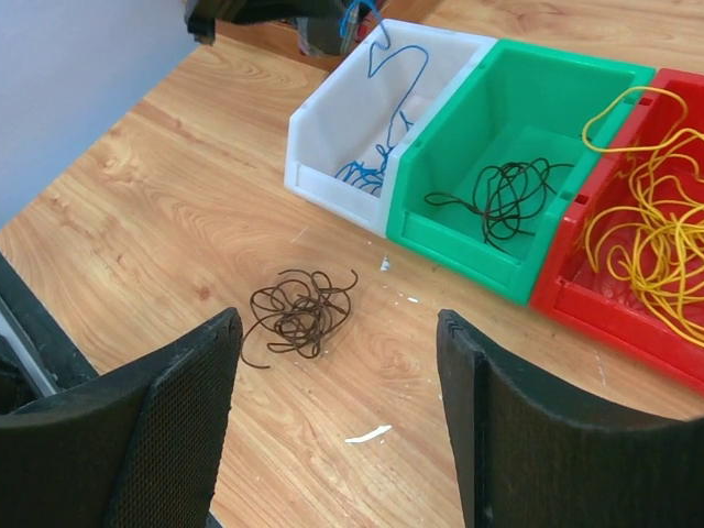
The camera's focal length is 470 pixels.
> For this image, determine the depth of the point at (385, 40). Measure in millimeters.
440 mm
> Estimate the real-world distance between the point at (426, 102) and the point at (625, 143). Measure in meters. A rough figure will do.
0.22 m
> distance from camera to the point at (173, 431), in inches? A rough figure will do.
4 in
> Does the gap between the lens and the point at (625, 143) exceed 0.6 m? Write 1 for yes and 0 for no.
0
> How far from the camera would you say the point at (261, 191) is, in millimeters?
489 mm
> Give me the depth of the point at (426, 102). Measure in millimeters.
471 mm
